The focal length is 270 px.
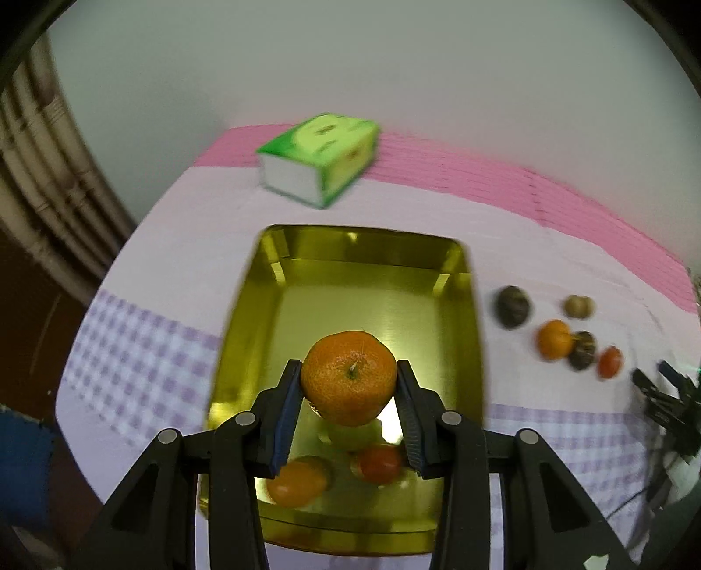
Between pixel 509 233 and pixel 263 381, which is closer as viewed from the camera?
pixel 263 381

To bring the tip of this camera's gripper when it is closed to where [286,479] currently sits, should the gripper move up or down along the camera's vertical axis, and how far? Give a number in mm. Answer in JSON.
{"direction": "down", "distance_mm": 80}

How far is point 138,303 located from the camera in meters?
0.239

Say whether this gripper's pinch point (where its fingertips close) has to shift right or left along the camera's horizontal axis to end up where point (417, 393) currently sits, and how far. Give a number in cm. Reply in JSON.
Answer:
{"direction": "right", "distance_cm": 2.5}

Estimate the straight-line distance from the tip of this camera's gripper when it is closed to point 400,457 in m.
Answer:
0.081

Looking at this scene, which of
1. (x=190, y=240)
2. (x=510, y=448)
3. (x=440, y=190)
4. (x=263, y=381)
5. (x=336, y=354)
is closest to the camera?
(x=510, y=448)

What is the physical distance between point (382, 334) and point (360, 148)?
22.4cm

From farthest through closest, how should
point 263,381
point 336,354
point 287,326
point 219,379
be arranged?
point 287,326 → point 263,381 → point 219,379 → point 336,354

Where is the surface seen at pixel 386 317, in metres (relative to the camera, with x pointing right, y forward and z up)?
(0.032, 0.230, -0.016)

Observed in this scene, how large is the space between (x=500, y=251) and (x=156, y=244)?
1.385 feet

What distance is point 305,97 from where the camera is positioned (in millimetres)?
366

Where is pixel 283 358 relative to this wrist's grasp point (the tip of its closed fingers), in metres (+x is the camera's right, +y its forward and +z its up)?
(-0.053, 0.082, -0.014)

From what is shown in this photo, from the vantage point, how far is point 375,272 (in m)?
0.251

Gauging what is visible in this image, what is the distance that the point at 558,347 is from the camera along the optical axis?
0.622 feet

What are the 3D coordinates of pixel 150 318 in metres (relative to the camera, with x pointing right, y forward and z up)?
(-0.211, 0.230, -0.021)

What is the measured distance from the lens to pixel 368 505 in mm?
156

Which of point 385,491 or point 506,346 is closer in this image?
point 385,491

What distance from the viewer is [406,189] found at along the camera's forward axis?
0.319 m

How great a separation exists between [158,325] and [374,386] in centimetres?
24.1

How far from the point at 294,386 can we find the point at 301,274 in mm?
165

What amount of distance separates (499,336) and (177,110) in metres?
0.710

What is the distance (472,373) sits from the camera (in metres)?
0.174

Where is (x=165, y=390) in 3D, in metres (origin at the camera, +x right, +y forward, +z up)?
(-0.167, 0.195, -0.083)

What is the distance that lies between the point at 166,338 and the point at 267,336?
110 millimetres

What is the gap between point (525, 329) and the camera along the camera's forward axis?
22.3 centimetres

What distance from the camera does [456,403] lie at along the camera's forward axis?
7.60 inches

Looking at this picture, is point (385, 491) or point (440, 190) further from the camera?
point (440, 190)
